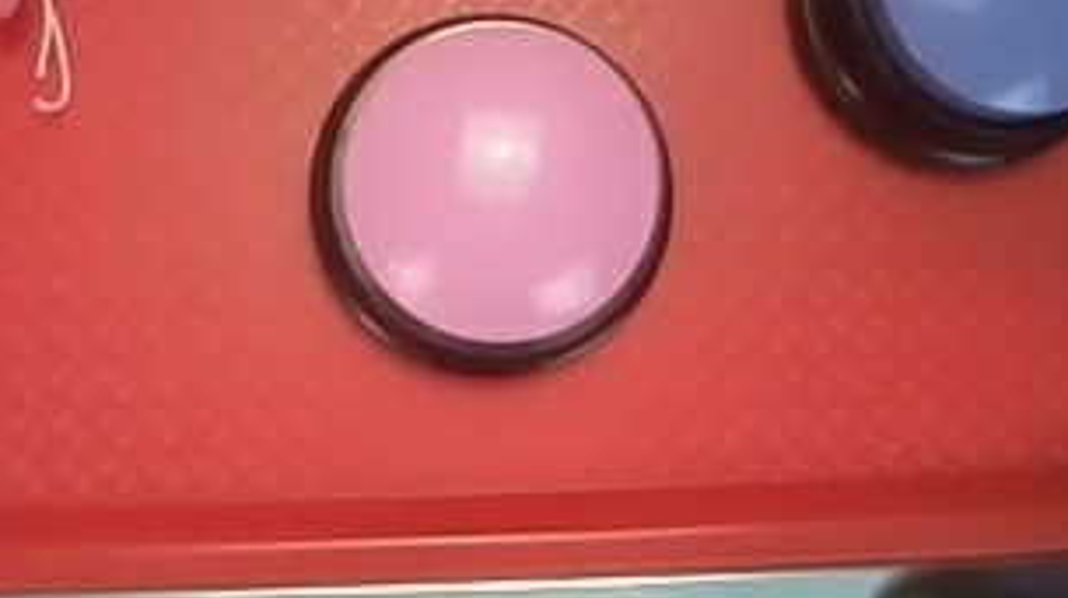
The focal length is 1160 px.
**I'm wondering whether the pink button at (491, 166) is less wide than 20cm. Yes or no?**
yes

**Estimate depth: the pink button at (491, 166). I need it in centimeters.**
25.1cm

